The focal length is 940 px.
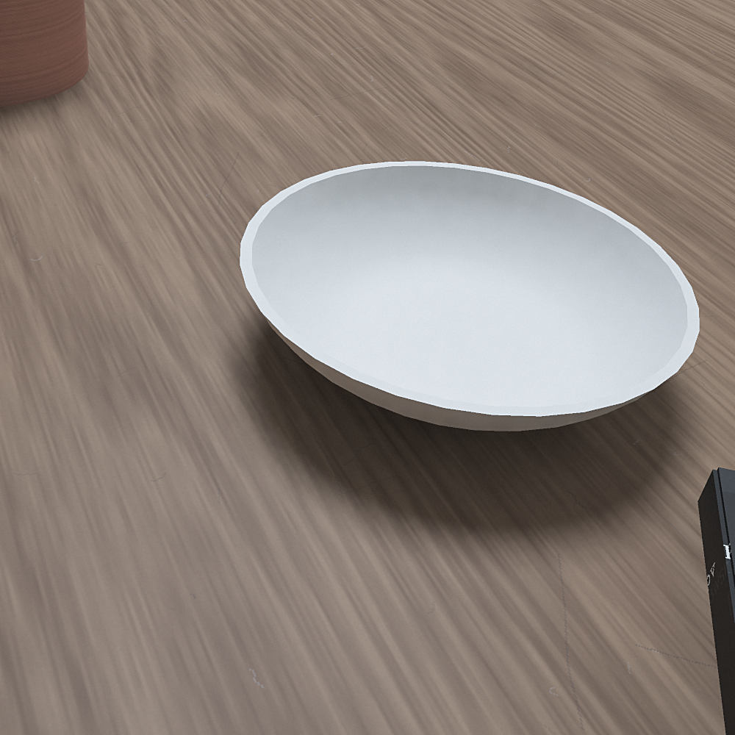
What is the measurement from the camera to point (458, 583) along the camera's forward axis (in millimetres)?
198

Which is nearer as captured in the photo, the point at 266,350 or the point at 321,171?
the point at 266,350

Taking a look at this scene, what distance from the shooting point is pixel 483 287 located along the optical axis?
0.926 ft

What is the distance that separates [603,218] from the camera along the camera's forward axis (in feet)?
0.919

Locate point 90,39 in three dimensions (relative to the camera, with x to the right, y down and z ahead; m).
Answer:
(-0.122, -0.145, 0.415)

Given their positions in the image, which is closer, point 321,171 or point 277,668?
point 277,668

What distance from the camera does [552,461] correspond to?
231mm

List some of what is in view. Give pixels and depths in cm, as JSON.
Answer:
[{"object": "bowl", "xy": [468, 295], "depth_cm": 27.8}]

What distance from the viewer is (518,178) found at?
0.292 metres

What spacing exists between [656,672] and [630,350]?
0.302 feet

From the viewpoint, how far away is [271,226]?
258mm

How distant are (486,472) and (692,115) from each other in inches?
10.57

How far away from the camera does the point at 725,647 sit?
186 millimetres

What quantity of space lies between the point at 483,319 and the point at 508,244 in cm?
3.4

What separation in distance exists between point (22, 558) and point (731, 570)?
5.71 inches

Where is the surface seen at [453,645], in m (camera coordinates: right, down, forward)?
(0.017, 0.055, 0.185)

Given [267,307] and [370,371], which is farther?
[370,371]

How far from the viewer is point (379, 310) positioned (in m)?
0.267
